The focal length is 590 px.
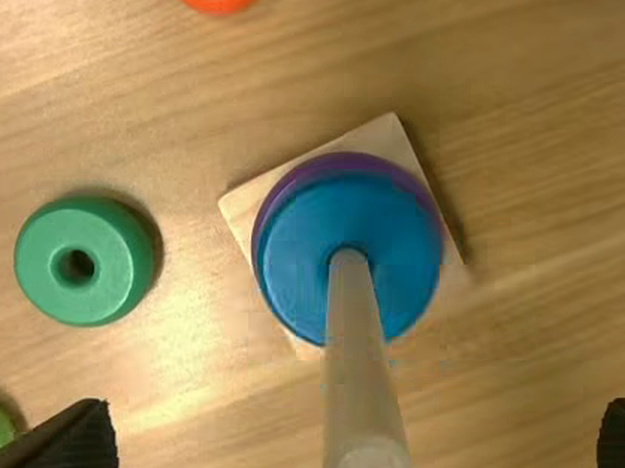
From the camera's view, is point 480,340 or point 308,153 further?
point 480,340

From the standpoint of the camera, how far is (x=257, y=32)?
9.96 inches

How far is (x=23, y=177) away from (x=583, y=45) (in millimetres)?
256

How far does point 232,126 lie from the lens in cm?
26.1

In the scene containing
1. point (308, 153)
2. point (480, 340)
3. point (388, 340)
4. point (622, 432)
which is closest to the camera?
point (622, 432)

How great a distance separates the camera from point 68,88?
0.851 feet

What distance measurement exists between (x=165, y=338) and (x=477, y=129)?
17.4 centimetres

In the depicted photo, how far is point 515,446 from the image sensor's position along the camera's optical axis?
28.8cm

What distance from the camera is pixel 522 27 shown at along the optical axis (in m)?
0.250

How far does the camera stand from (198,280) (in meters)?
0.275

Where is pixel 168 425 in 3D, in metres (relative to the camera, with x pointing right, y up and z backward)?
(-0.070, -0.094, -0.289)

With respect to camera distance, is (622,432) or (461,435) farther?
(461,435)

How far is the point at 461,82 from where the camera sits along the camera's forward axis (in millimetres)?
255

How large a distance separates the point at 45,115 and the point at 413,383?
0.683ft

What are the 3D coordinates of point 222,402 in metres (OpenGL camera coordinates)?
(-0.043, -0.082, -0.286)

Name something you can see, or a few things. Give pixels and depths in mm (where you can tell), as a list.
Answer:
- peg (359, 377): 108 mm
- purple ring (341, 160)
- dark green ring (38, 260)

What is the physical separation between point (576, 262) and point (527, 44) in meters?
0.103

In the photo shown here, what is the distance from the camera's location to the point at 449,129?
25.9cm
